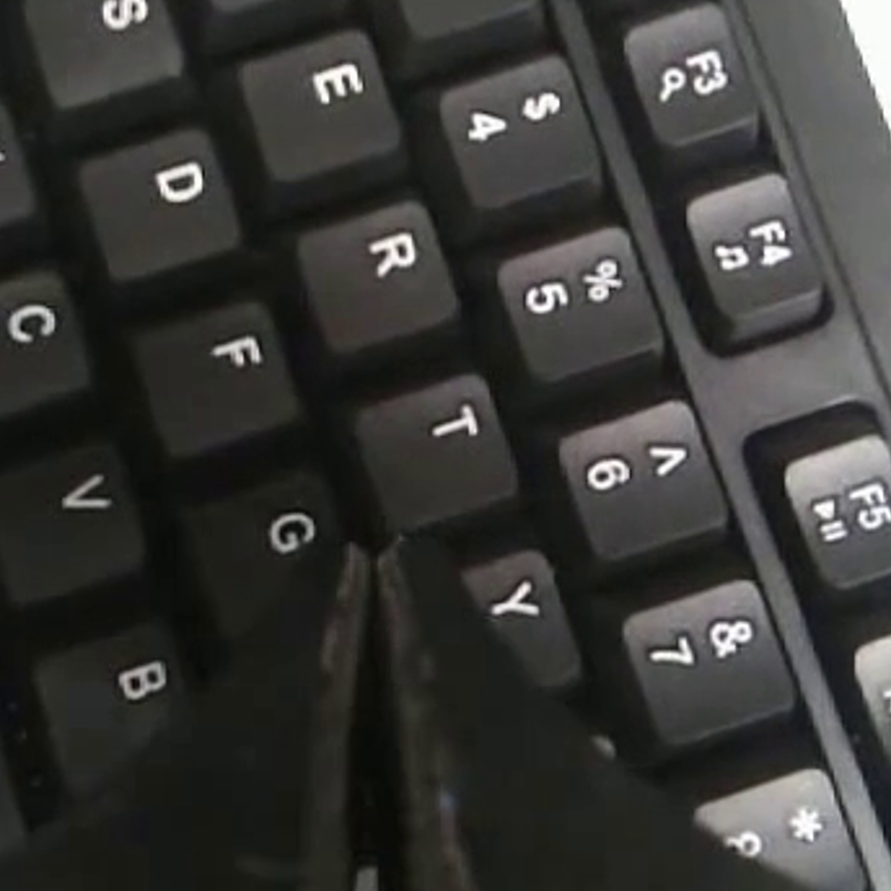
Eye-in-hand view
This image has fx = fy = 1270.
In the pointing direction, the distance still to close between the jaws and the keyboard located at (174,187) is 2.9 cm.
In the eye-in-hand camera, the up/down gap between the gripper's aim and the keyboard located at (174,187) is 4.3 cm up.
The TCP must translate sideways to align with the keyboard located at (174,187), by 2.0 cm left.
